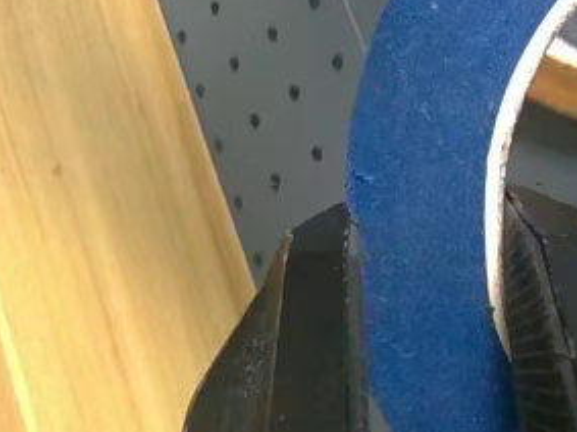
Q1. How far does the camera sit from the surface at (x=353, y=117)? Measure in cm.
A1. 9.8 cm

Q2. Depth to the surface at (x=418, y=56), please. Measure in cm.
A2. 9.6 cm

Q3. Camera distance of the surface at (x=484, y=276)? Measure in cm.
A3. 9.4 cm

